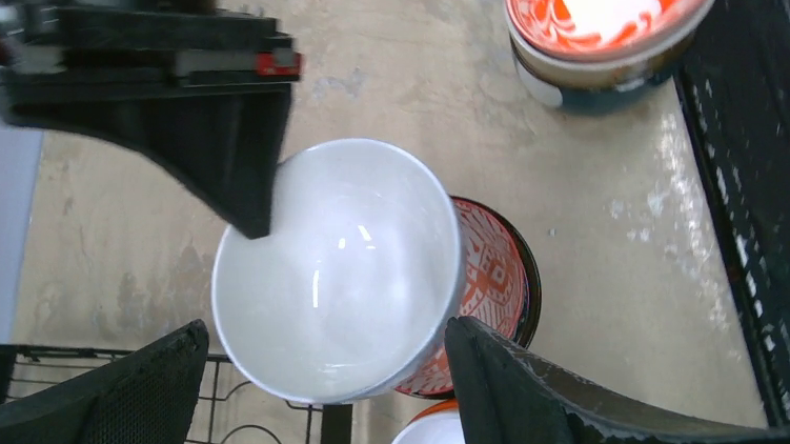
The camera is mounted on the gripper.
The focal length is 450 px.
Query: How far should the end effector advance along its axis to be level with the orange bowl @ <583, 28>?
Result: 229 mm
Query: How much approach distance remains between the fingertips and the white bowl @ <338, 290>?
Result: 57 mm
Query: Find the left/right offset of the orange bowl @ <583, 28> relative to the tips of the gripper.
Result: 157 mm right
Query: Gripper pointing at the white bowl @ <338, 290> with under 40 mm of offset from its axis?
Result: no
